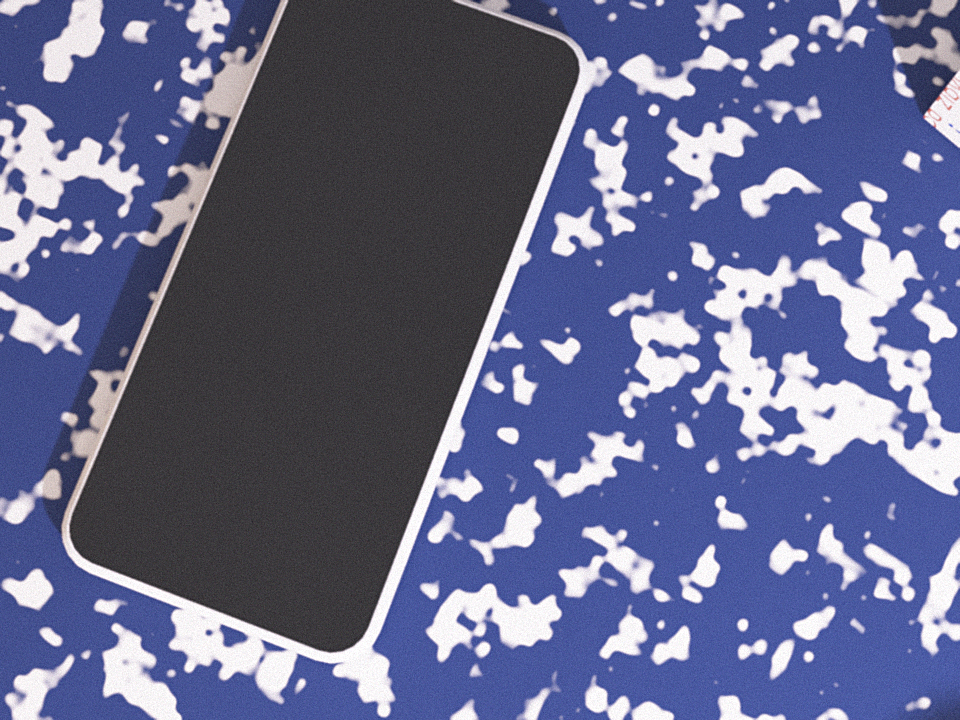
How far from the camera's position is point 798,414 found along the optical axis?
14.41 inches

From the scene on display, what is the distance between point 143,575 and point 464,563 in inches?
2.83

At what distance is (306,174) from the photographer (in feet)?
1.213

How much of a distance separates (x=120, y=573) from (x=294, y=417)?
0.052 metres

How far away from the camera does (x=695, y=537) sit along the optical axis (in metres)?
0.361

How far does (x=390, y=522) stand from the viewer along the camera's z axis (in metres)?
0.354

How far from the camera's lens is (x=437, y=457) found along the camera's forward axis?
357mm

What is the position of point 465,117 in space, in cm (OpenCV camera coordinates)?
(-0.3, -5.7, 37.2)

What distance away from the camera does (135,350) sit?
1.193 feet

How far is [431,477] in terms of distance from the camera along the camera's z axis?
0.357 meters

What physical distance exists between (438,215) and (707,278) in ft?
0.213

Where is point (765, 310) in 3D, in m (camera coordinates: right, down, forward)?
(0.067, -0.012, 0.371)

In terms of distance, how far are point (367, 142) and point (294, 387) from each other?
0.060 m

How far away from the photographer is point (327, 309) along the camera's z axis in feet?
1.193

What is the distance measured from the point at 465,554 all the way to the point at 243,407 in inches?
2.38

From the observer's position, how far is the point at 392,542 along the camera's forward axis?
1.160 feet

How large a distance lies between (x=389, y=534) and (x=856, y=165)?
14.1cm

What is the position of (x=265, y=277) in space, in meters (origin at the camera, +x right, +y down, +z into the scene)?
(-0.049, -0.019, 0.365)
